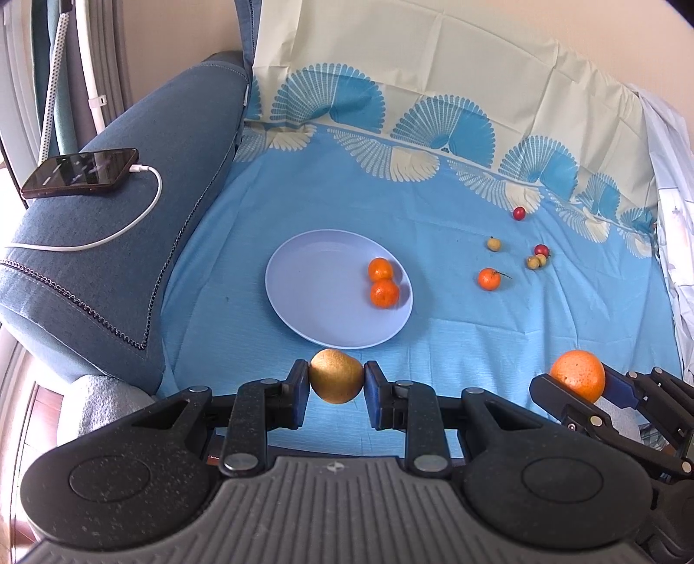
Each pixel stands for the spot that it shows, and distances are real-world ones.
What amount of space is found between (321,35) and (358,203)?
1.279ft

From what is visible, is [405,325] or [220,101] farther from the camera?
[220,101]

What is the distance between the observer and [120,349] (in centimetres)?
25.4

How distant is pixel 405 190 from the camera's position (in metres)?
0.604

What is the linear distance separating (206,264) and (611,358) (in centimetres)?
71.5

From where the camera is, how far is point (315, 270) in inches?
17.34

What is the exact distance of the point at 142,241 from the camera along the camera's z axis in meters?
0.302

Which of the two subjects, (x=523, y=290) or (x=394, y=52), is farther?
(x=394, y=52)

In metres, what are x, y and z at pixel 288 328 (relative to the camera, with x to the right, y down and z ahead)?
(-0.060, 0.046, 0.386)

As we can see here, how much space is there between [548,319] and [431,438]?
0.522 meters

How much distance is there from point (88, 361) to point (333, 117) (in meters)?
0.654

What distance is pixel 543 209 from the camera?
2.177 ft

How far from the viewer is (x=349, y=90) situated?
1.986 ft

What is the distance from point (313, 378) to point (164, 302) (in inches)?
12.59

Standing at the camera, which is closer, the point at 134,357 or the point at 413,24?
the point at 134,357

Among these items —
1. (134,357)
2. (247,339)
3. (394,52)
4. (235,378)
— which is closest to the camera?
(134,357)

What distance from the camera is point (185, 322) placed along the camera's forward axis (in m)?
0.367

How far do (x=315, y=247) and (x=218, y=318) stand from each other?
0.559ft

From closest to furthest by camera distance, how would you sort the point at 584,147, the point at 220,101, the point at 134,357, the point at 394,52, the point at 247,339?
1. the point at 134,357
2. the point at 247,339
3. the point at 220,101
4. the point at 394,52
5. the point at 584,147

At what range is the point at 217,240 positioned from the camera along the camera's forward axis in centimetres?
44.9

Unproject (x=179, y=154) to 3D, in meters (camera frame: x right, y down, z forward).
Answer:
(-0.220, -0.187, 0.379)

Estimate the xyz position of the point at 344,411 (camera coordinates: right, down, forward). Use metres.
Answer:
(0.006, 0.133, 0.339)

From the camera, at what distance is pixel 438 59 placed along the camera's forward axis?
555 millimetres
